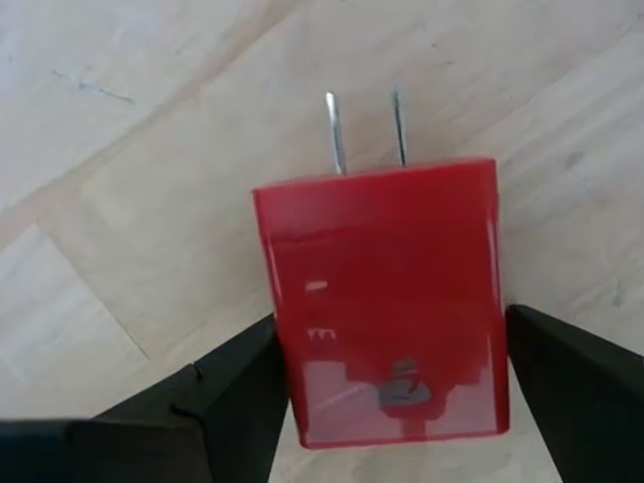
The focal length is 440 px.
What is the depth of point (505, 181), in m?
0.098
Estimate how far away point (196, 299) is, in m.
0.114
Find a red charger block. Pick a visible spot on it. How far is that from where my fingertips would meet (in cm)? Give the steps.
Where the fingertips would meet: pixel (402, 322), depth ~ 11.0 cm
Red charger block: pixel (380, 239), depth ~ 8.0 cm
Ahead = object depth - fingertip depth = 8.0 - 11.0 = -3.0 cm
Right of the fingertips ~ -0.7 cm
Down from the fingertips ~ -2.0 cm
Total distance = sqrt(ahead**2 + right**2 + down**2) = sqrt((-3.0)**2 + (-0.7)**2 + (-2.0)**2) = 3.7 cm
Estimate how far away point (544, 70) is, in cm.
9.1
